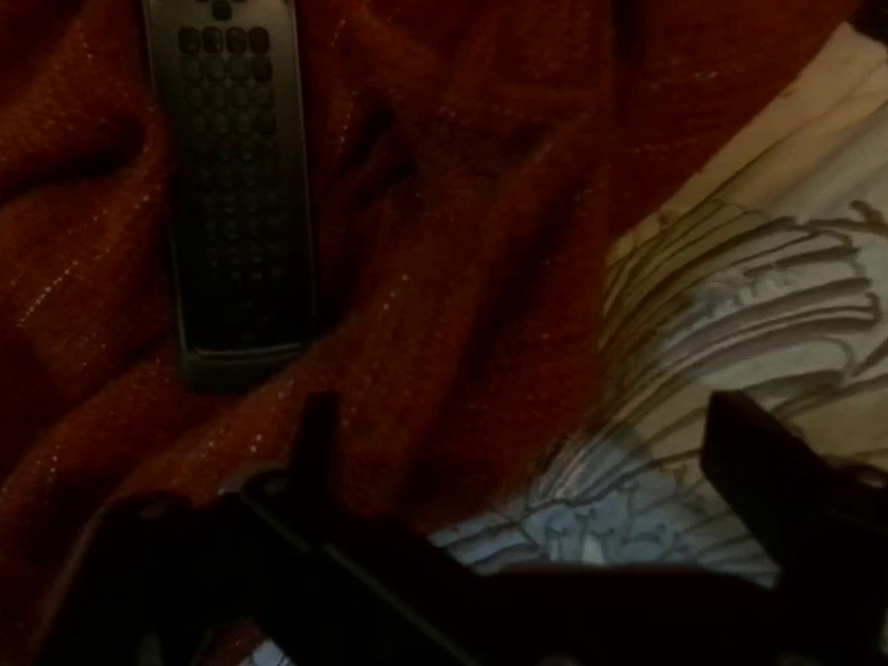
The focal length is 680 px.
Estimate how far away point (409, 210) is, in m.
0.243
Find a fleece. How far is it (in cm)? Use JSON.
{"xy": [53, 277], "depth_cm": 22.0}
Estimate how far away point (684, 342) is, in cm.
20.2
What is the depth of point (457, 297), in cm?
18.1
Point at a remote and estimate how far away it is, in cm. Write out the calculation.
Pixel: (240, 203)
Edges: (172, 198), (307, 184)
Size in pixels = √((307 - 172)² + (198 - 184)²) = 136 px
Actual size ≈ 4.4 cm
Distance = focal length × actual size / size in pixels = 680 × 4.4 / 136 = 22.0 cm
